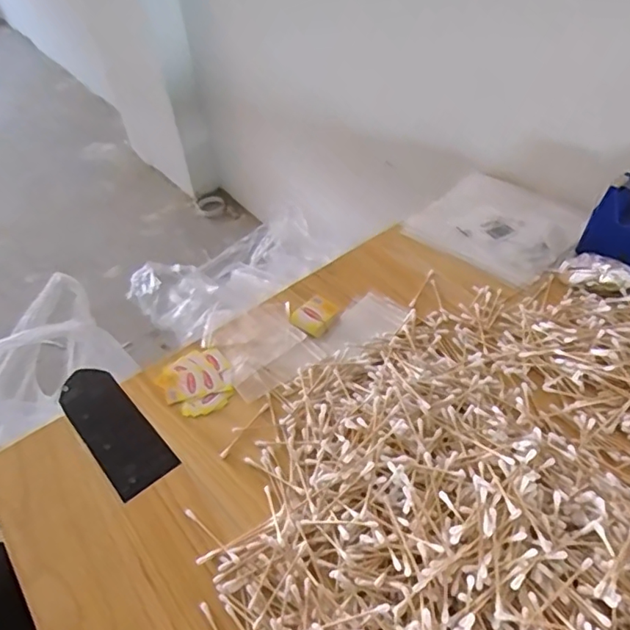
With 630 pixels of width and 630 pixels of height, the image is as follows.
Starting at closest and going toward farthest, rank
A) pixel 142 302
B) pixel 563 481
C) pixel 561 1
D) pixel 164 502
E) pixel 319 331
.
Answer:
pixel 563 481 → pixel 164 502 → pixel 319 331 → pixel 142 302 → pixel 561 1

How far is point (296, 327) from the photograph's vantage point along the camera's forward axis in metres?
0.633

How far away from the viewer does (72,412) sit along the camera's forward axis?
1.874 feet

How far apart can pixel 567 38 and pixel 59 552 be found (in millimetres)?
1680

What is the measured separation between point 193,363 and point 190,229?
109.8 cm

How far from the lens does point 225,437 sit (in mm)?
539

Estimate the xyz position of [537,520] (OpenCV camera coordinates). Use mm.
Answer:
(169, 156, 406)

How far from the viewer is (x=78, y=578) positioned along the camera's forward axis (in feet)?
1.488

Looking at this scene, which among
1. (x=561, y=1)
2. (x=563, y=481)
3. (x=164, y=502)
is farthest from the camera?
(x=561, y=1)

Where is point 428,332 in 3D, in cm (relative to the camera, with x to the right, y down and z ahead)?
(13.0, 2.0, 61.5)

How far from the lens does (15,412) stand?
76.4 centimetres

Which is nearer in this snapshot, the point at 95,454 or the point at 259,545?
the point at 259,545

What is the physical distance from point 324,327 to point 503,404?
21.3 centimetres

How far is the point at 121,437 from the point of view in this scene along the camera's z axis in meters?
0.552

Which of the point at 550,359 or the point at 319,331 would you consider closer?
the point at 550,359

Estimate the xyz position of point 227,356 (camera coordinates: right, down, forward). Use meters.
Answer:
(-0.101, 0.048, 0.616)

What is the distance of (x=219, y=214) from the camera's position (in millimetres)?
1721

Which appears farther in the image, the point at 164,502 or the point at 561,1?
the point at 561,1

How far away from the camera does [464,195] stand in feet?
2.564

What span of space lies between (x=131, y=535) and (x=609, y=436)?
448 millimetres

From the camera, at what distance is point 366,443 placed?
474mm

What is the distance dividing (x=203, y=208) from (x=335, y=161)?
1.563 feet

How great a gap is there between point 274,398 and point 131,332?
2.871 feet
